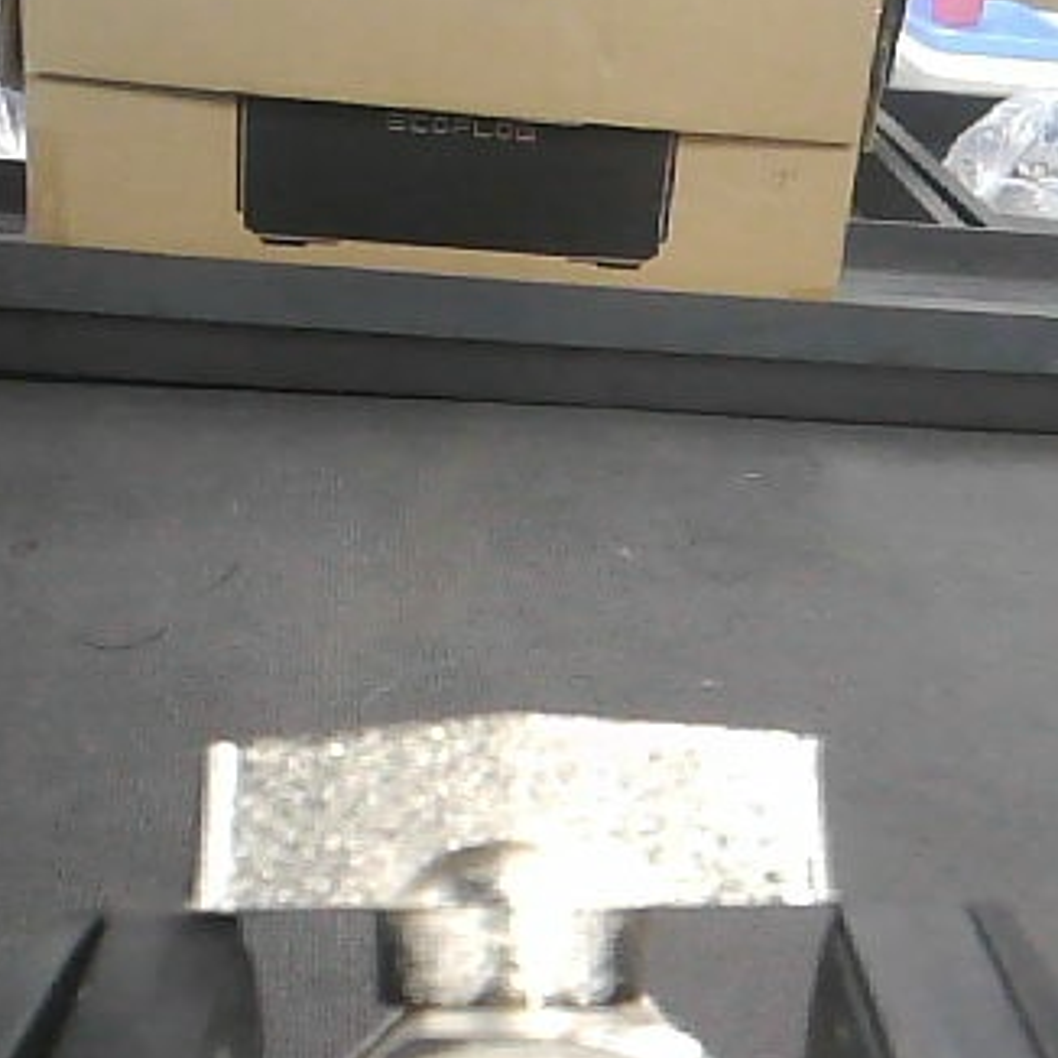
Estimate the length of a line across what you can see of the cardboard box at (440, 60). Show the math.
Physical size ≈ 44.4 cm
Endpoints: (25, 34), (870, 88)
Apparent size = sqrt((870 - 25)^2 + (88 - 34)^2) = 847 px
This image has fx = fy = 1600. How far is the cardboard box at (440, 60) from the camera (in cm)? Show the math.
Depth = focal length * physical size / apparent size = 1600 * 44.4 / 847 = 83.9 cm
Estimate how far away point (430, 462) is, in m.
0.846
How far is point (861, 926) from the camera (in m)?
0.100
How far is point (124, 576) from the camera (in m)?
0.723
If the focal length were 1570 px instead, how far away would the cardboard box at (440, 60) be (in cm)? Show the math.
Depth = focal length * physical size / apparent size = 1570 * 44.4 / 847 = 82.3 cm
